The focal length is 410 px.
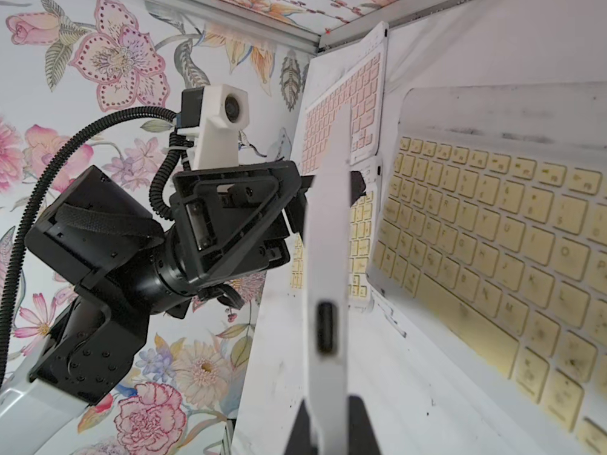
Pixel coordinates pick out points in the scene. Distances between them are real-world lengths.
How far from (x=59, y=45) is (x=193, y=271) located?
585 mm

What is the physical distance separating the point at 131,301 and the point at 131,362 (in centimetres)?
4.4

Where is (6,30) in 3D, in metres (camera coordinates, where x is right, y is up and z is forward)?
(-0.445, 0.279, 0.619)

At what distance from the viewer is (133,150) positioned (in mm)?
713

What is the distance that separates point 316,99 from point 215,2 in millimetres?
232

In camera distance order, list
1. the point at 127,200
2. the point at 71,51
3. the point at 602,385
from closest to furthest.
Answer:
1. the point at 602,385
2. the point at 127,200
3. the point at 71,51

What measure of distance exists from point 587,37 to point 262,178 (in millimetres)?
196

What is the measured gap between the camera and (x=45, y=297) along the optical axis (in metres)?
0.737

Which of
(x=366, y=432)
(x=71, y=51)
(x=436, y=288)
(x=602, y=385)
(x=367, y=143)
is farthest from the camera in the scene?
(x=71, y=51)

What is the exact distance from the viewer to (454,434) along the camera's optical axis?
0.898ft

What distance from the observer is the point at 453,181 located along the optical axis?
238mm

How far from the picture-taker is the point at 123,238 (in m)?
0.307

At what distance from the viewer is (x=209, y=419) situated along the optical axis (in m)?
0.887

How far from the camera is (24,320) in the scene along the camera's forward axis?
739mm

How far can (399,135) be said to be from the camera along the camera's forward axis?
0.303m

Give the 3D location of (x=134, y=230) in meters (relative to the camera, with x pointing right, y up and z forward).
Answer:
(-0.124, 0.000, 0.310)

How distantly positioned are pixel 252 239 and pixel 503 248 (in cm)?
13.4

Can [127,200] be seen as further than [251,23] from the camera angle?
No

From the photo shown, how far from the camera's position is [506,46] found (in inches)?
10.42

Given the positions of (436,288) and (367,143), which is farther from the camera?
(367,143)

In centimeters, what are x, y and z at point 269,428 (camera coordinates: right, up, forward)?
(-4.7, -27.2, 63.0)

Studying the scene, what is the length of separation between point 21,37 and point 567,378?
78.0 centimetres

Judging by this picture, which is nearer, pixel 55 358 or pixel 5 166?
pixel 55 358
